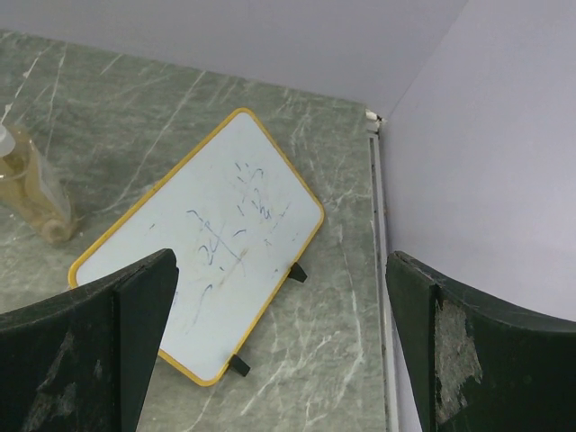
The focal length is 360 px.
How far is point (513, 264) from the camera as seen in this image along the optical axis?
35.7 centimetres

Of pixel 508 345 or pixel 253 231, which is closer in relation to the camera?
pixel 508 345

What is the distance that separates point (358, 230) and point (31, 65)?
615 mm

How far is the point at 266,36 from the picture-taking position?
599 millimetres

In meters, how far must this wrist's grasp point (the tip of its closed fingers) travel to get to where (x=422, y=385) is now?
0.069

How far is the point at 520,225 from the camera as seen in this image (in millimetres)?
355

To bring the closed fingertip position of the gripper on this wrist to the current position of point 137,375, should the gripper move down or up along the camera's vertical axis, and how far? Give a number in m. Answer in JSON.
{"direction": "down", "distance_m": 0.034}

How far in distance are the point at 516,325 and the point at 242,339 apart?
41.8 cm

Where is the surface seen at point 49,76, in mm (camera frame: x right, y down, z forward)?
(-412, -230, 587)

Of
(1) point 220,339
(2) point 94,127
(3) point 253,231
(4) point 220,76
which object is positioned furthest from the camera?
(4) point 220,76

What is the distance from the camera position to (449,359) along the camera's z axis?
92 millimetres

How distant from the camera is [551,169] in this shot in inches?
13.01

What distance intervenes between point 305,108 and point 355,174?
6.51 inches

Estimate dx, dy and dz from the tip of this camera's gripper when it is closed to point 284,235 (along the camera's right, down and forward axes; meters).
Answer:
(-0.011, 0.014, 0.354)

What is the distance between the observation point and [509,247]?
0.365 meters

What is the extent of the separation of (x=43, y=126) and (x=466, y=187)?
0.626 metres

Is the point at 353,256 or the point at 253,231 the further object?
the point at 353,256

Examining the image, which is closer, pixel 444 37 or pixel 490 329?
pixel 490 329

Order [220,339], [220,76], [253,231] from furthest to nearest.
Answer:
[220,76], [253,231], [220,339]

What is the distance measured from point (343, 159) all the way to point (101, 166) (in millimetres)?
402

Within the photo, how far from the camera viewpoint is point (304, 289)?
20.59 inches

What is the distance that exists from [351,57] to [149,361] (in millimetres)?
620

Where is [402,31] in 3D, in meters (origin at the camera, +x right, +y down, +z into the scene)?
(0.176, -0.295, 0.571)

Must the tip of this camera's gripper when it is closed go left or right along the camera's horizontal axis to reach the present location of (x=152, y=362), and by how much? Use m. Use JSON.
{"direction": "left", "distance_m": 0.046}

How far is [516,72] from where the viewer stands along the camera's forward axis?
0.394m

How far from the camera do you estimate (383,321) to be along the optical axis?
53.3 cm

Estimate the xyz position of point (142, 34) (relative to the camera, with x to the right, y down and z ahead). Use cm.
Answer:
(-26.5, -31.1, 61.0)
